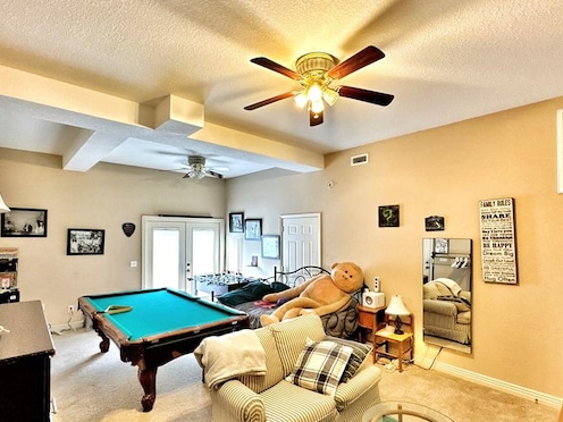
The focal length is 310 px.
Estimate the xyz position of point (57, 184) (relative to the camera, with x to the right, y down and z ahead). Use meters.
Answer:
(-3.78, -0.44, 5.13)

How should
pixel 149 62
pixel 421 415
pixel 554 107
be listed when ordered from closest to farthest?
pixel 421 415 < pixel 149 62 < pixel 554 107

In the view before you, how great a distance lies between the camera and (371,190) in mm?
4440

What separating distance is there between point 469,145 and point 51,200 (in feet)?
20.3

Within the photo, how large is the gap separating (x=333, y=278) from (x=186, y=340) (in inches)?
87.3

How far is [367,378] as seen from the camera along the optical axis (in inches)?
94.3

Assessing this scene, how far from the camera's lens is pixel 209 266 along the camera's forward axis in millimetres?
6949

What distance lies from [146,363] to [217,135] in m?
2.51

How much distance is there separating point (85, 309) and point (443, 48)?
4445 millimetres

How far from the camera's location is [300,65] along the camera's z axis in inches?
89.9

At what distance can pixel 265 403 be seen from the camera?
2.04 metres

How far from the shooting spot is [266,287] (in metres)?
5.24

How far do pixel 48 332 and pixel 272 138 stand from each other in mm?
3354

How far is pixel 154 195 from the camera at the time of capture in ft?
20.4

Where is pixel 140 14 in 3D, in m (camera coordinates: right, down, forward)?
(-0.83, -1.14, 1.85)

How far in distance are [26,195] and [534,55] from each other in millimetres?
6476

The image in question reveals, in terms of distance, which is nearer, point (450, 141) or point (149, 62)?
point (149, 62)

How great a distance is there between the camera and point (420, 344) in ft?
12.4

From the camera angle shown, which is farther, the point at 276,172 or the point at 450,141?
the point at 276,172

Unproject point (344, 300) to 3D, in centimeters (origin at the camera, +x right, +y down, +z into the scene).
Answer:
(85, 121, 409)

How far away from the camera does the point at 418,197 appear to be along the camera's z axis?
395 centimetres

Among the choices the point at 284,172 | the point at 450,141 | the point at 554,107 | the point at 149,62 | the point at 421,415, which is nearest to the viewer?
the point at 421,415
